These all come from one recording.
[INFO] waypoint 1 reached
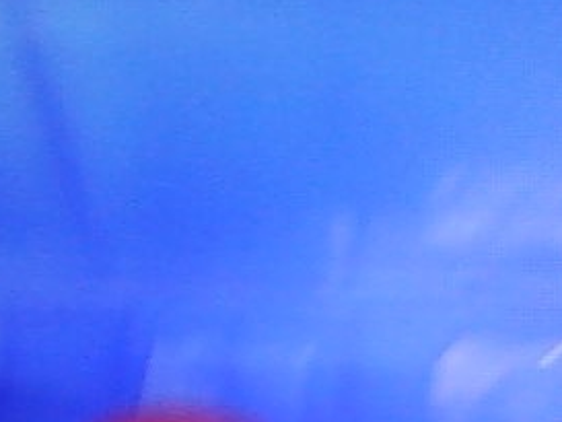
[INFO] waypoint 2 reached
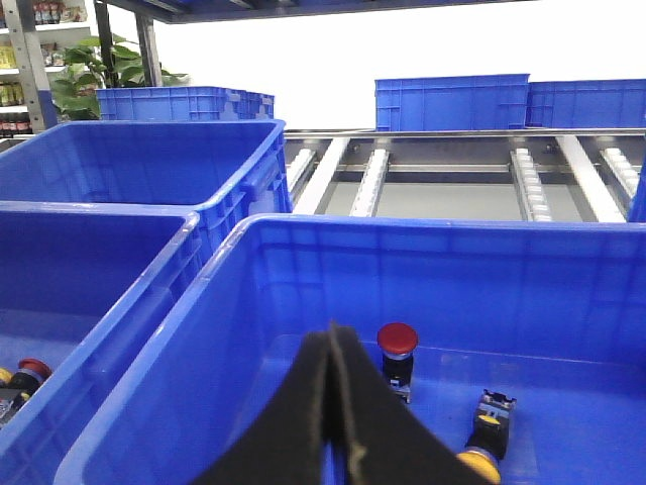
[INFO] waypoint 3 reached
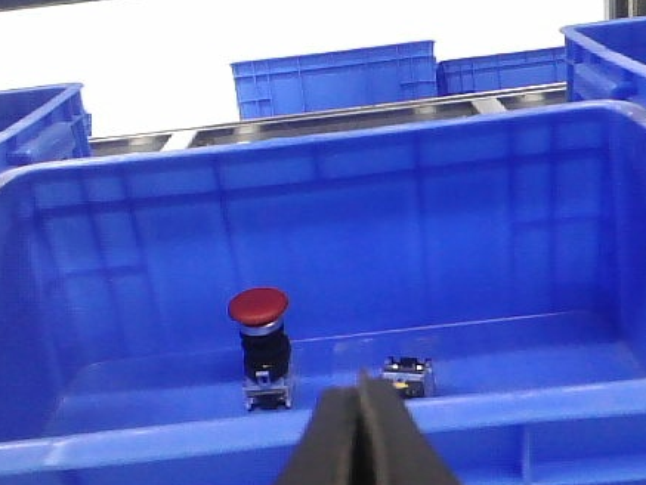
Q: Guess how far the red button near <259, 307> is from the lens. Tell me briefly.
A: Roughly 0.464 metres from the viewpoint.
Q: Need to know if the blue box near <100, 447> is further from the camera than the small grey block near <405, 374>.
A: No.
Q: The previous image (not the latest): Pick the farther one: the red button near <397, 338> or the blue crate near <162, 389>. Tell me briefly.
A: The red button.
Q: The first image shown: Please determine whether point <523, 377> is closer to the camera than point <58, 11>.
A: No.
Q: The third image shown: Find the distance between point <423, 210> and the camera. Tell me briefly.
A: Looks like 0.514 metres.
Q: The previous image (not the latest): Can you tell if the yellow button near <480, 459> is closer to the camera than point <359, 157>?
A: Yes.
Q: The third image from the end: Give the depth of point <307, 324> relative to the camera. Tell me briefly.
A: 0.198 metres.
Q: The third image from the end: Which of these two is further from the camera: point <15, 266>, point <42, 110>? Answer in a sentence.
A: Point <15, 266> is more distant.
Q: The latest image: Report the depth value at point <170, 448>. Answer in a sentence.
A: It's about 0.214 metres away.
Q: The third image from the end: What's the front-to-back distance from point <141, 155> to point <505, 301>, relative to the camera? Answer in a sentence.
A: I'd say 0.041 metres.
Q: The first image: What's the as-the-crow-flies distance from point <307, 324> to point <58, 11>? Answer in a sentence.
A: I get 0.091 metres.
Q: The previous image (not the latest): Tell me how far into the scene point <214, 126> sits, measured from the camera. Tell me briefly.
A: Around 0.836 metres.
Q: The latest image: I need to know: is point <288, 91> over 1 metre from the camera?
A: Yes.
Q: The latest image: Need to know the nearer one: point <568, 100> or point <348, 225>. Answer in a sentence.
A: That would be point <348, 225>.
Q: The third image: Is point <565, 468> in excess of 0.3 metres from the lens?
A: No.
